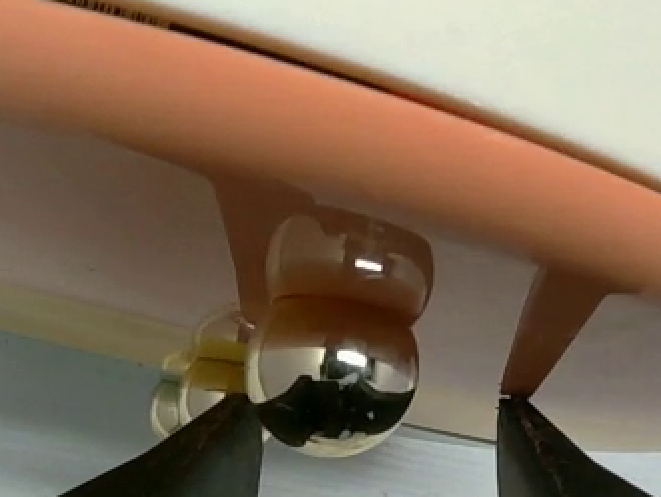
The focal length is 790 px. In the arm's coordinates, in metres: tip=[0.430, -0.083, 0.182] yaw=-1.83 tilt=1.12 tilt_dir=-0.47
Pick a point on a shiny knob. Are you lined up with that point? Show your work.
Shiny knob: at (335, 369)
Spot straight below the gripper: (219, 444)
Error right in the image ≈ -0.022 m, ignoring height (the point only appears right of the landing spot because of the viewpoint)
Error up in the image ≈ 0.001 m
Image right, in the arm's axes = (cos(yaw), sin(yaw)) = (cos(-1.83), sin(-1.83)) = (-0.256, -0.967)
Image up, in the arm's axes = (-sin(yaw), cos(yaw)) = (0.967, -0.256)
Move = error right · image right + error up · image up = -0.022 · (-0.256, -0.967) + 0.001 · (0.967, -0.256) = (0.007, 0.021) m
New position = tip + move = (0.430, -0.083) + (0.007, 0.021) = (0.437, -0.062) m
Length of the move = √(0.007² + 0.021²) = 0.022 m
Lined up (within 0.02 m)? 0.022 ≥ 0.02, so no
